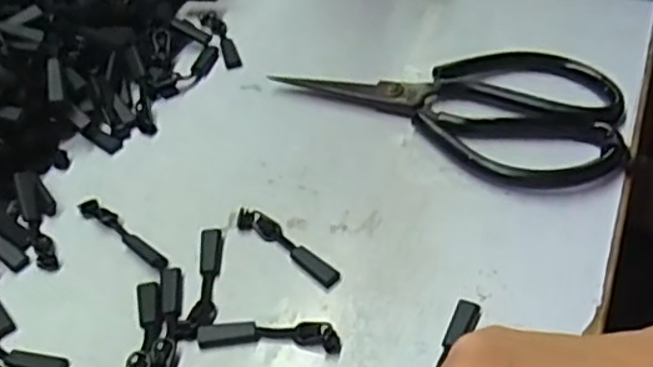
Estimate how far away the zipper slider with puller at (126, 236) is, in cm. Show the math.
Endpoints: (82, 202), (167, 268)
True size ≈ 4.9 cm
Size in pixels = √((167 - 82)² + (268 - 202)²) = 108 px
Focal length ≈ 700 px
Depth = focal length · true size / size in pixels = 700 · 4.9 / 108 = 31.8 cm
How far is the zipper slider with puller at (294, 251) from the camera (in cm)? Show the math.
Endpoints: (238, 213), (339, 282)
True size ≈ 5.5 cm
Size in pixels = √((339 - 238)² + (282 - 213)²) = 122 px
Depth = focal length · true size / size in pixels = 700 · 5.5 / 122 = 31.6 cm
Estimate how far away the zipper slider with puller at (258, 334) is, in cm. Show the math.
Endpoints: (196, 334), (340, 340)
True size ≈ 5.9 cm
Size in pixels = √((340 - 196)² + (340 - 334)²) = 144 px
Depth = focal length · true size / size in pixels = 700 · 5.9 / 144 = 28.7 cm
